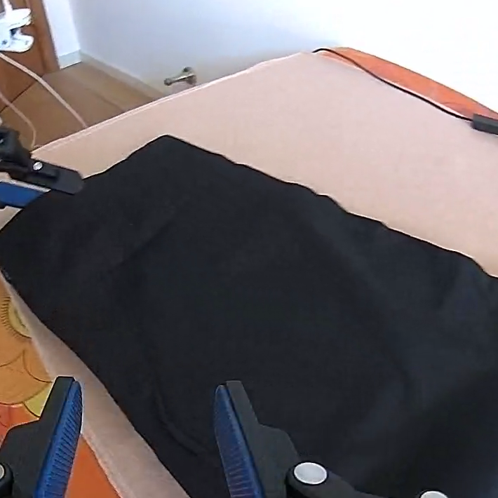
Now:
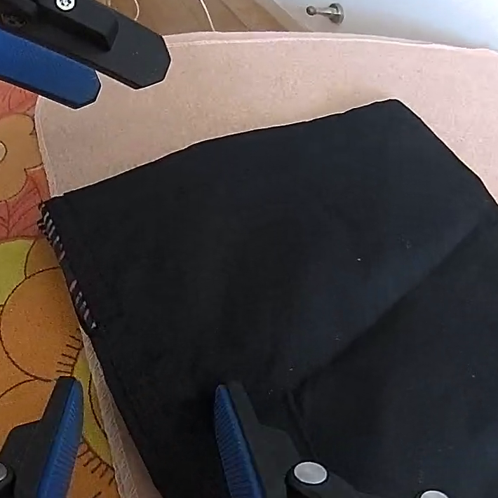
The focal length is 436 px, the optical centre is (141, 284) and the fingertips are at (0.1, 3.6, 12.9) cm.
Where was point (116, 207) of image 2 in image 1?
[16, 241]
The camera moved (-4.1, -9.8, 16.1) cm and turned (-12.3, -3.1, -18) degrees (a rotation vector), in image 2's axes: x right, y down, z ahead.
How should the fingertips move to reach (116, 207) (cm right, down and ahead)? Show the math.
Same point in image 1: (16, 241)
Lens distortion: small
With the camera's turn undone = (16, 241) rotated by (12.3, 3.1, 18) degrees = (70, 110)
Shift in y = 110 − 207 = -97 px
Pixels from centre = 110 − 284 = -174 px
Depth = (focal length × move down − pixels from centre × move ahead) / shift = (436 × (-9.8) − (-174) × 16.1) / (-97) = (-4272.8 − (-2801.4)) / (-97) = -1471.4 / (-97) = 15.2 cm
Right of the camera = (x − centre x) × depth / focal length = (116 − 141) × 15.2 / 436 = -0.9 cm
Down from the camera = (y − centre y) × depth / focal length = (207 − 284) × 15.2 / 436 = -2.7 cm
Offset = (right, down, depth) − fingertips = (-0.9, -2.7, 15.2) − (0.1, 3.6, 12.9) = (-1.0, -6.3, 2.3) cm
If I closed now, would that point be between the fingertips? no
